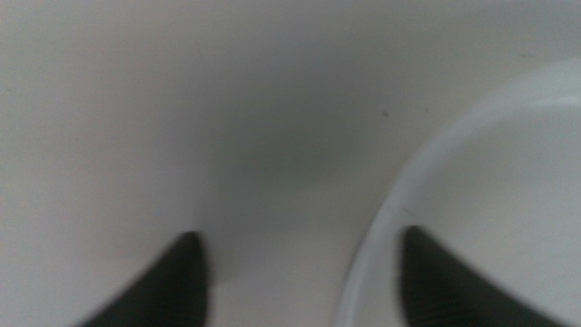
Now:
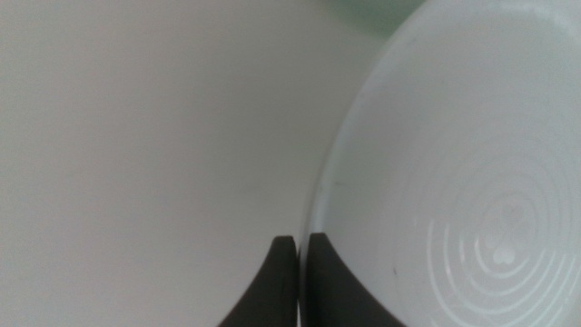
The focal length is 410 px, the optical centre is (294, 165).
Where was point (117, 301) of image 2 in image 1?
out of view
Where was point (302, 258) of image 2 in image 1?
on the gripper
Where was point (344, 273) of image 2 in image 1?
on the gripper
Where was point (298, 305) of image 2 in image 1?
on the gripper
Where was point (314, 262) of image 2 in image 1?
on the gripper
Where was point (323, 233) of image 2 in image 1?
on the gripper
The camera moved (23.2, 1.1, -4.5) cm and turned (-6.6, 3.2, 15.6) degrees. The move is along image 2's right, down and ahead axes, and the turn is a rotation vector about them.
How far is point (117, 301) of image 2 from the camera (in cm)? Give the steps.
Same point in image 1: out of view, so can't triangulate
Estimated depth: about 19.9 cm
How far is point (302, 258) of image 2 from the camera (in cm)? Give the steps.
Same point in image 1: it moves with the camera, so can't triangulate
Estimated depth: about 10.9 cm
